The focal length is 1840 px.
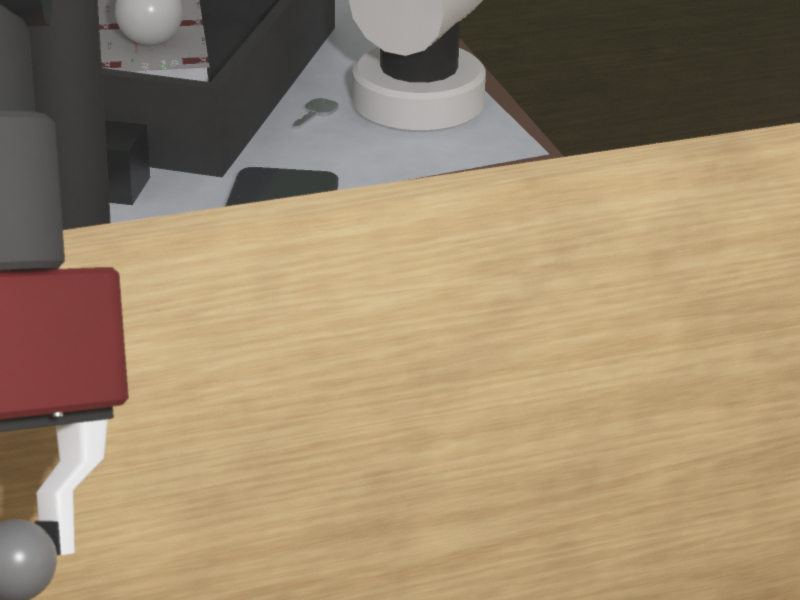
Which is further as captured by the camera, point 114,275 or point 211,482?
point 211,482

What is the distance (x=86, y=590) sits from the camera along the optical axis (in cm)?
101.2

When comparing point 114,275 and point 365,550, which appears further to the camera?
point 365,550

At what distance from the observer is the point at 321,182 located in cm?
139.8

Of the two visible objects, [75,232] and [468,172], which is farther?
[468,172]

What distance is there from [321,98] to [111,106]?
0.198 meters

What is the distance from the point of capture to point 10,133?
2.540 ft

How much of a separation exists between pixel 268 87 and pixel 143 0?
5.12 inches

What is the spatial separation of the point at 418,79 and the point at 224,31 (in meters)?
0.245

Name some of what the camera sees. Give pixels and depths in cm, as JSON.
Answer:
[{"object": "ball", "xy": [149, 19], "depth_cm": 152.3}]

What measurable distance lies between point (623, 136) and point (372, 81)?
1.757 metres

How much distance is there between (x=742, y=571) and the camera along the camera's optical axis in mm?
1173

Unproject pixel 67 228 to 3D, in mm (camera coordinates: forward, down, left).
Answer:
(1077, -42, 194)

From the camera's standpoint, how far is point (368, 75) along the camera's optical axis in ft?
4.916

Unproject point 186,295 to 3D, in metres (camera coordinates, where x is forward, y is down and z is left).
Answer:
(0.936, -0.002, 0.108)

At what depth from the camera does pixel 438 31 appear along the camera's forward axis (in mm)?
1437

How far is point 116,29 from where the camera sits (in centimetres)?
158.6

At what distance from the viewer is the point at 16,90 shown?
78.7 centimetres
